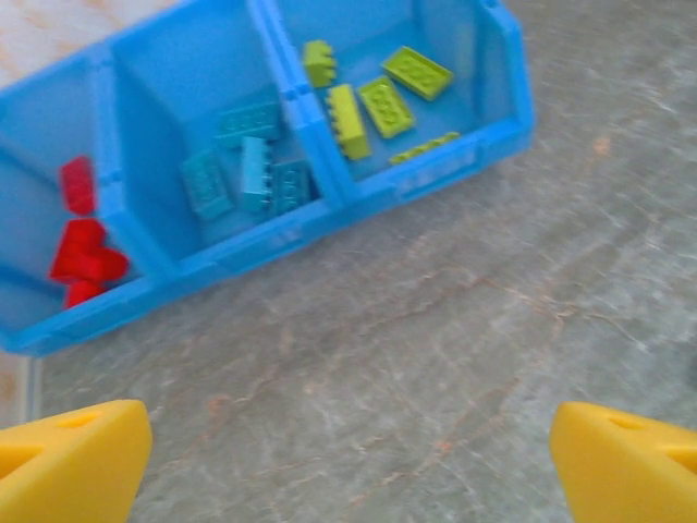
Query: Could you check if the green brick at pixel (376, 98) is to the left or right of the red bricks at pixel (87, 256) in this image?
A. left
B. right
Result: B
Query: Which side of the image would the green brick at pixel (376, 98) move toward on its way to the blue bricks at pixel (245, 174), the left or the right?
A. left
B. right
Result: A
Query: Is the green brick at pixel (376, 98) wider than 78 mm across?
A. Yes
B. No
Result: B
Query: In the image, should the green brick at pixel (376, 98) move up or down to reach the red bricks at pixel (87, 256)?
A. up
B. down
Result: B
